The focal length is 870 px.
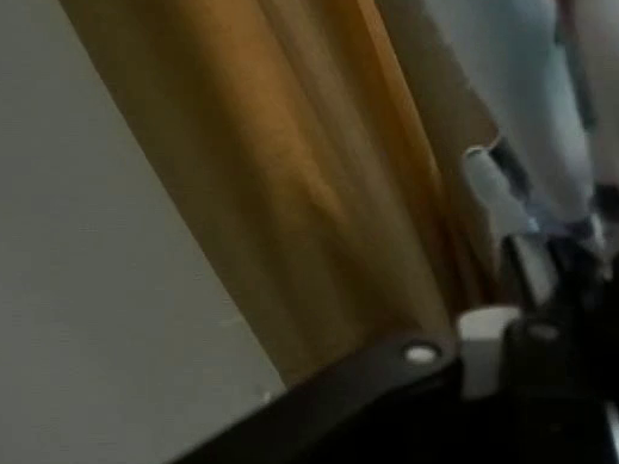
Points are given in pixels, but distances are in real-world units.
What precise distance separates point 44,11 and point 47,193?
0.19 m

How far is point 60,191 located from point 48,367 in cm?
21.4

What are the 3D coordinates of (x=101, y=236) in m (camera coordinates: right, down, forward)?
(-0.227, 0.004, 0.986)

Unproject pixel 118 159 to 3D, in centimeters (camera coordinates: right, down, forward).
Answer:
(-20.4, -7.9, 95.9)

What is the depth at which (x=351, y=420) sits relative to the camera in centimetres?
10.6

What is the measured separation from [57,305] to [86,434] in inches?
6.80

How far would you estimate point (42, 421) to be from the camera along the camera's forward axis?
3.500 ft

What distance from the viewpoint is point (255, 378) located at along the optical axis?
1.07 m

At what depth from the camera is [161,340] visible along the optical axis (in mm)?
1037

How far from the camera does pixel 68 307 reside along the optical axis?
1.01 metres

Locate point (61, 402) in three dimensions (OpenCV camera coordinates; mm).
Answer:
(-287, 198, 1059)

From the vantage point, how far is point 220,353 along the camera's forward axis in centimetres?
105.1

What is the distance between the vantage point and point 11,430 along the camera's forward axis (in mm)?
1068

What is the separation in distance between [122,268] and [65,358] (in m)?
0.13

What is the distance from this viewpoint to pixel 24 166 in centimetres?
95.5

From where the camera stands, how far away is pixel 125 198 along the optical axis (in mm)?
974
